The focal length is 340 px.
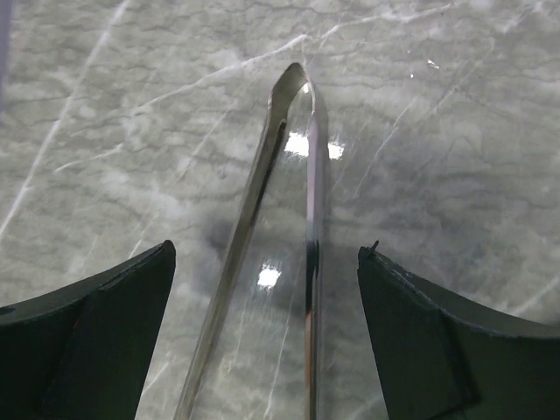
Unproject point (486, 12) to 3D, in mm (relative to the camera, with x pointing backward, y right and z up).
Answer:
(-137, 84, 81)

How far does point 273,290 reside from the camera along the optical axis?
17.0cm

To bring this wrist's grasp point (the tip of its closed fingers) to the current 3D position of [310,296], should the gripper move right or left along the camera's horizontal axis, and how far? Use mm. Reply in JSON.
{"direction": "right", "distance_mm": 21}

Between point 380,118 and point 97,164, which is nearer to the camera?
point 380,118

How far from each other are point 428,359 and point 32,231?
0.701 feet

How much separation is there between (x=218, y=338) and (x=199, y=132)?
0.348 ft

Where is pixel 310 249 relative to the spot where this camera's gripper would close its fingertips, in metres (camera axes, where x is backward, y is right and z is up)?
(-0.014, 0.021, 0.000)

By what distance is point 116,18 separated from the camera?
170mm

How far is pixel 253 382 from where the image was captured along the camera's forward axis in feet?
0.58

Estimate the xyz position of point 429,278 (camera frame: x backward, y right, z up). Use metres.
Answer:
(-0.154, 0.068, -0.030)

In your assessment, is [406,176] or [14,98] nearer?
[406,176]

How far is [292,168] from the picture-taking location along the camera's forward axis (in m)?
0.16

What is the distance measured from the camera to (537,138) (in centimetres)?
13.8

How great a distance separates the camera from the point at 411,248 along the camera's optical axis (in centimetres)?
15.4

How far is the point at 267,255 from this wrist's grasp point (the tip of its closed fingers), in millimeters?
19

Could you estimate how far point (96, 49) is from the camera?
0.17 metres

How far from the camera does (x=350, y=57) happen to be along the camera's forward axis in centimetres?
14.9

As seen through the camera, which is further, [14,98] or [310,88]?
[14,98]

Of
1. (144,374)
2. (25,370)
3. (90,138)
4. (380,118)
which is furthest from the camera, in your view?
(90,138)

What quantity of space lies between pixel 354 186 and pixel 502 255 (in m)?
0.07

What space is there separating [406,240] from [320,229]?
0.04 m

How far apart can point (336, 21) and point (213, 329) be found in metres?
0.16

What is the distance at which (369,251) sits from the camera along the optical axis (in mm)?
138

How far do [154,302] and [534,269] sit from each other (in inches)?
6.16

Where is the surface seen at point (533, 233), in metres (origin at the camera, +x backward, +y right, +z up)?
(-0.142, 0.107, -0.009)

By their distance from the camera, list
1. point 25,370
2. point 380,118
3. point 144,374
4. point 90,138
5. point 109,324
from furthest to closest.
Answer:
point 90,138 > point 380,118 > point 144,374 > point 109,324 > point 25,370

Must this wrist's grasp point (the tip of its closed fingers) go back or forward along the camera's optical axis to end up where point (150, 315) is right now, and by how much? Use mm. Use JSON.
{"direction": "back", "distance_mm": 26}
